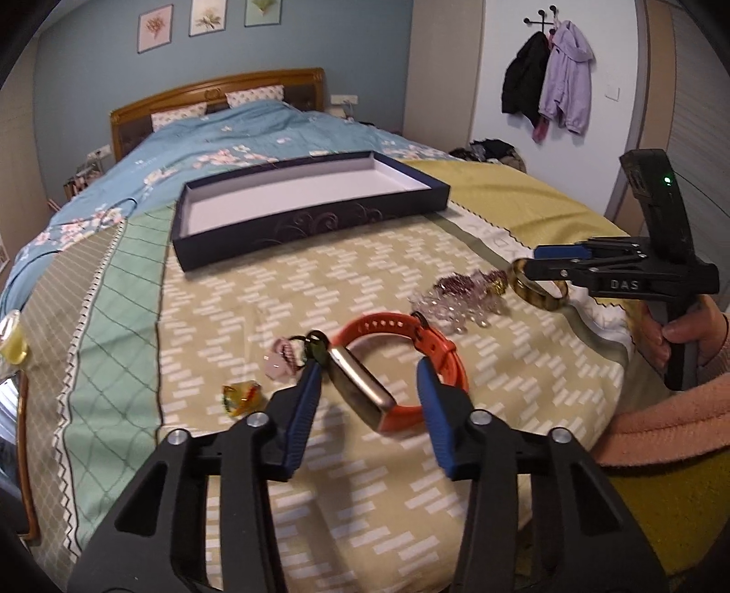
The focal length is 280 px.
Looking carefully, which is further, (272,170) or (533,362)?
(272,170)

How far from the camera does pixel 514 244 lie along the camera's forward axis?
0.906ft

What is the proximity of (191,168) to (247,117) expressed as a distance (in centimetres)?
127.2

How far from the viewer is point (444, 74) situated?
1765 mm

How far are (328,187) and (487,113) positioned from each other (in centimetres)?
196.2

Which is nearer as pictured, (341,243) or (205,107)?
(341,243)

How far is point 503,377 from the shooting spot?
0.15 meters

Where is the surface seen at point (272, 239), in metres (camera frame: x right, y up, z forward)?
(-0.086, 0.049, 0.239)

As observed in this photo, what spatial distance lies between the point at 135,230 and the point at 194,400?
0.29 meters

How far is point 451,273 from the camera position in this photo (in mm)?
228

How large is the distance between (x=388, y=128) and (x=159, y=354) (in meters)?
2.91

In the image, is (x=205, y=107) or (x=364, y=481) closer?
(x=364, y=481)

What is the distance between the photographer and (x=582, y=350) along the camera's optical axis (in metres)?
0.16

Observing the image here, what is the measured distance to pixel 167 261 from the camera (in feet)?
0.72

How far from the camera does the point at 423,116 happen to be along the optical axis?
2207 millimetres

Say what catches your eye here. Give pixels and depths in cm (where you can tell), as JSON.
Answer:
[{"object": "orange watch", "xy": [397, 326], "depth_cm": 16.5}, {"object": "small yellow trinket", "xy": [242, 397], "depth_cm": 12.2}, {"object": "navy box", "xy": [315, 224], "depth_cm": 25.1}, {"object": "bangle", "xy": [541, 299]}, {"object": "pink charm", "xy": [281, 358], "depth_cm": 14.9}]

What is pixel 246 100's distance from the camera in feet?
5.10

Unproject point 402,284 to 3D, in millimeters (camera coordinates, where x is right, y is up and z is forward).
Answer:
(26, 7, 212)
